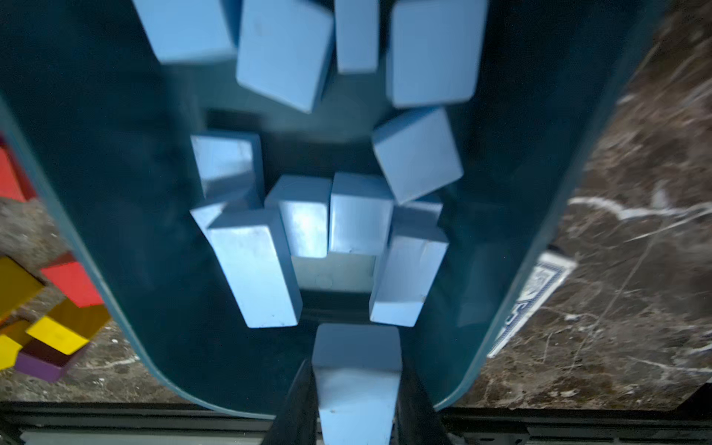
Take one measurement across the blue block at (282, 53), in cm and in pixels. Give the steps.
Real size ≈ 3.2 cm
Edges: (238, 49), (330, 59)
Size in pixels = sqrt((330 - 238)^2 + (59 - 49)^2) = 93 px
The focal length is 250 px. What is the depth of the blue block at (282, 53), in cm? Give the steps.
Depth = focal length * real size / size in pixels = 250 * 3.2 / 93 = 8.6 cm
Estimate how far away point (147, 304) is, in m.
0.122
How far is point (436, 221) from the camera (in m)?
0.133
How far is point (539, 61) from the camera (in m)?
0.082
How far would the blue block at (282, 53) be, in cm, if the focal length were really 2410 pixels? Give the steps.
Depth = focal length * real size / size in pixels = 2410 * 3.2 / 93 = 82.9 cm
